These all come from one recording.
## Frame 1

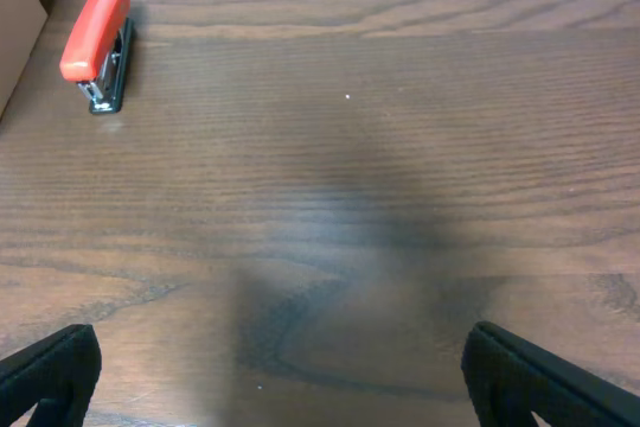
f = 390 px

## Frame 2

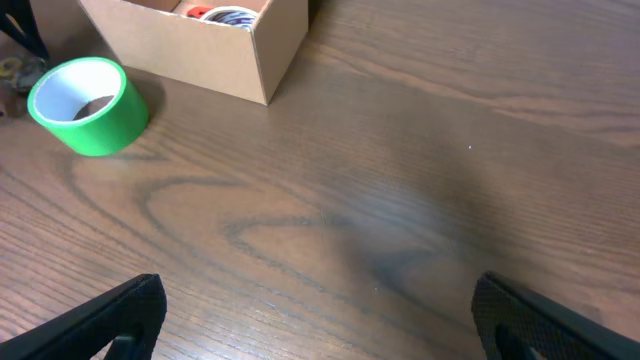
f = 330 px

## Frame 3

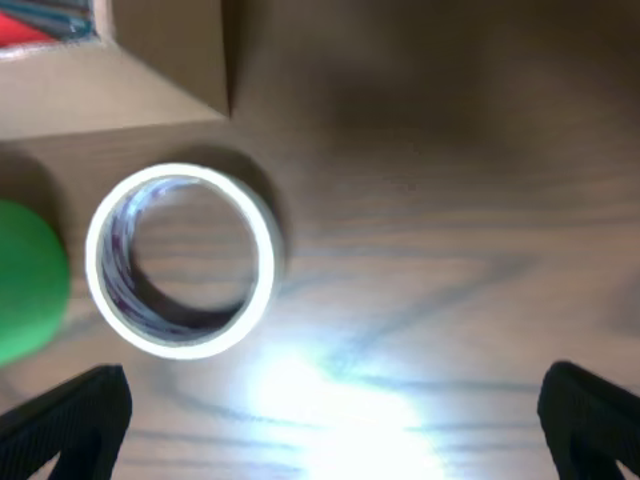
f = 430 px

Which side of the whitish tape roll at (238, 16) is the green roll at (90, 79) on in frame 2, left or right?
left
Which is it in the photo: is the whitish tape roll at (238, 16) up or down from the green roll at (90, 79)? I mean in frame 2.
up
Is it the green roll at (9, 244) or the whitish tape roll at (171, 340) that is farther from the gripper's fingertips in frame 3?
the green roll
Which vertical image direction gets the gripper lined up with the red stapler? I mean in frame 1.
up
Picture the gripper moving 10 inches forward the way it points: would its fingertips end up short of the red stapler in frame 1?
no
